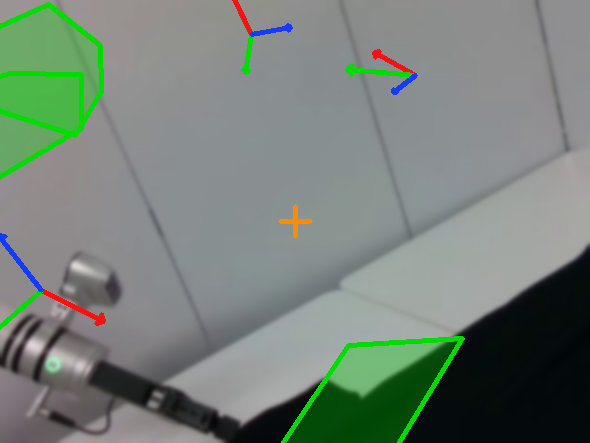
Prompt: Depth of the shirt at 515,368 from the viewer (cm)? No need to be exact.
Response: about 55 cm

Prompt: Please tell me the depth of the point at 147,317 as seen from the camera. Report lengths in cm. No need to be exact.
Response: about 84 cm

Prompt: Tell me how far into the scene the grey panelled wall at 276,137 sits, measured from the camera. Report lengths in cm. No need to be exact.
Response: about 86 cm

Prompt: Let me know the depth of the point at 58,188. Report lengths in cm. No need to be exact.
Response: about 76 cm

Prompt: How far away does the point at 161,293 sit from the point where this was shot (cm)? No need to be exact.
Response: about 84 cm

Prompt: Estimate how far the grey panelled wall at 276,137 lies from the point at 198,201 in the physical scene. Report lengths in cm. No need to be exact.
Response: about 15 cm

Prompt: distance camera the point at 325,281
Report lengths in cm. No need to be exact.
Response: about 93 cm

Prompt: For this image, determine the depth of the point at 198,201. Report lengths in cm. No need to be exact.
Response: about 83 cm

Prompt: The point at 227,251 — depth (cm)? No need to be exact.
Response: about 86 cm

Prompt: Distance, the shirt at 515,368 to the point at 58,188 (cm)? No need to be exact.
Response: about 60 cm

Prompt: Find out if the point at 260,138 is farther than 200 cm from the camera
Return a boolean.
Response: false

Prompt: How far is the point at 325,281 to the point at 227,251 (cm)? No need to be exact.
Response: about 18 cm

